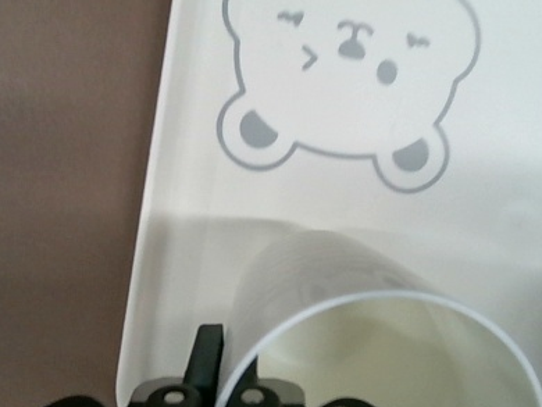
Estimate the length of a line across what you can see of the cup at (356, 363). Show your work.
Real size ≈ 7.5 cm
Endpoints: (222, 364), (528, 363)
Size in the image = sqrt((528 - 222)^2 + (364 - 363)^2) = 306 px
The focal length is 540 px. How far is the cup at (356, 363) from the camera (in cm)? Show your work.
Depth = focal length * real size / size in the image = 540 * 7.5 / 306 = 13.2 cm
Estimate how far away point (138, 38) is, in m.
0.20
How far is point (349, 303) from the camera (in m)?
0.21
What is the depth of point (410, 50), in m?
0.21
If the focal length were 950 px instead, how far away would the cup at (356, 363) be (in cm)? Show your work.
Depth = focal length * real size / size in the image = 950 * 7.5 / 306 = 23.3 cm
